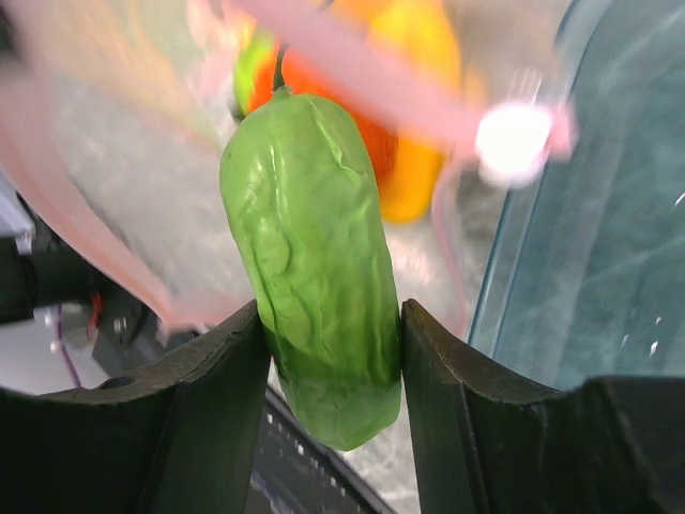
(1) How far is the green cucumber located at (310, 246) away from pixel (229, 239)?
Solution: approximately 29 cm
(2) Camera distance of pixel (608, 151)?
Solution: approximately 24 cm
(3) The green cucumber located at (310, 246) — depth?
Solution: approximately 10 cm
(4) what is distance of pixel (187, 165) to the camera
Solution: approximately 39 cm
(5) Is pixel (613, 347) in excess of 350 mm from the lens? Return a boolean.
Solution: false
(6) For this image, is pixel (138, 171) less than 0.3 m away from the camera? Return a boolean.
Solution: false
